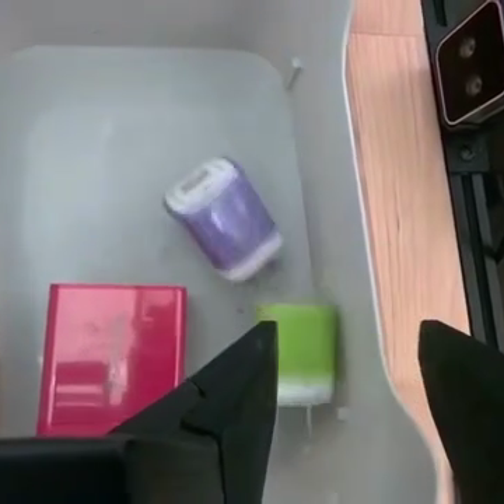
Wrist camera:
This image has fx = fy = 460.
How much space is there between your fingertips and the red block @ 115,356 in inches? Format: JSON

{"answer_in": 3.5}

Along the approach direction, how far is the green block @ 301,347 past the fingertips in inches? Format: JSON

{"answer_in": 1.9}

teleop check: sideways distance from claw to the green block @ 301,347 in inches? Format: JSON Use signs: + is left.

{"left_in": 0.4}

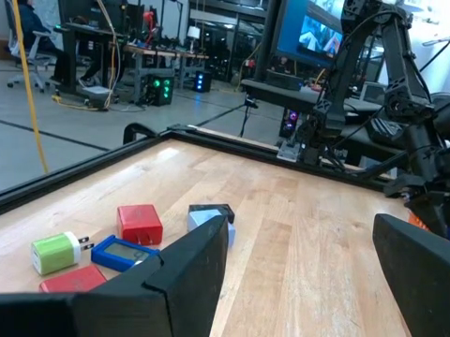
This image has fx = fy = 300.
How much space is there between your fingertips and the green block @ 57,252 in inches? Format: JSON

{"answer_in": 11.6}

